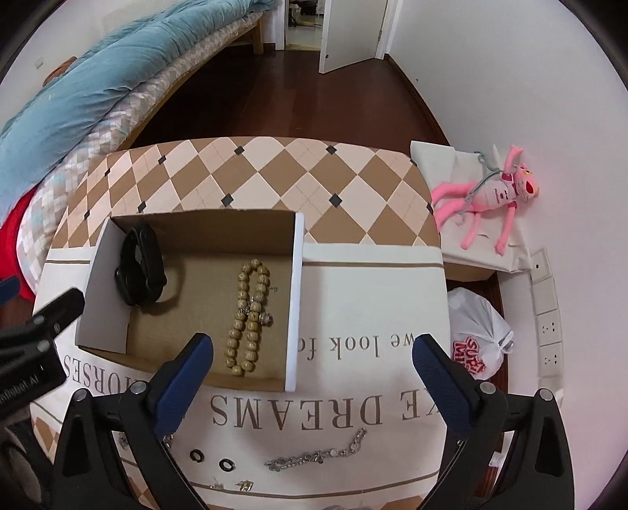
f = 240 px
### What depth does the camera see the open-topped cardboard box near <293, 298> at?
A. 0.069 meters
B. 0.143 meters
B

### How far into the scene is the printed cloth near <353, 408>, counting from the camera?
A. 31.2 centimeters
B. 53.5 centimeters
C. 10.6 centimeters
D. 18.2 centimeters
D

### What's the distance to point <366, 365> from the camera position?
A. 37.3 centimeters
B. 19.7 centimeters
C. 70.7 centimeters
B

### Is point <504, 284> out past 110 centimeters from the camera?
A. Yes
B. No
B

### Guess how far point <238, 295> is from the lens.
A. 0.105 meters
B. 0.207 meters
B

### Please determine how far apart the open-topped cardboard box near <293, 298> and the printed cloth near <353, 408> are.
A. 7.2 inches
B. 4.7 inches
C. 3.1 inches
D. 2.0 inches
B

